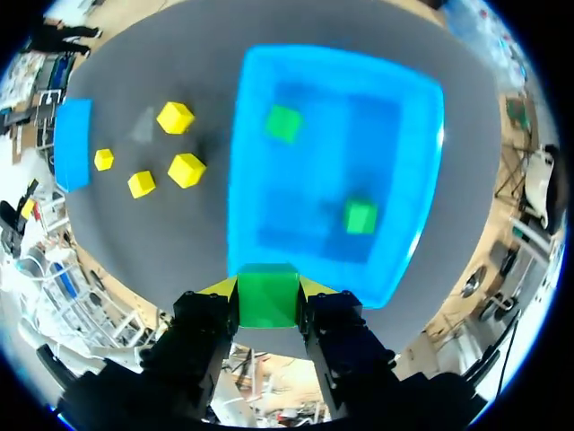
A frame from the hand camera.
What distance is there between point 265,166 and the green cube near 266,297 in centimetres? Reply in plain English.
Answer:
It comes to 14.6 cm.
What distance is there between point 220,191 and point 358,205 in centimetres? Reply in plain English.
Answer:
It comes to 16.4 cm.
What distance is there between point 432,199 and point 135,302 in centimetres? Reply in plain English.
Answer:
It comes to 271.1 cm.
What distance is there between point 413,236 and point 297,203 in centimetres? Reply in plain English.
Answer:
It comes to 12.9 cm.
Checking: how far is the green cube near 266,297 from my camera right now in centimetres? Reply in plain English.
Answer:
Looks like 9.5 cm.
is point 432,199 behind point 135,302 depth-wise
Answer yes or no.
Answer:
no
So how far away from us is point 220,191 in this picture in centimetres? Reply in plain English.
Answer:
I'd estimate 23.3 cm.
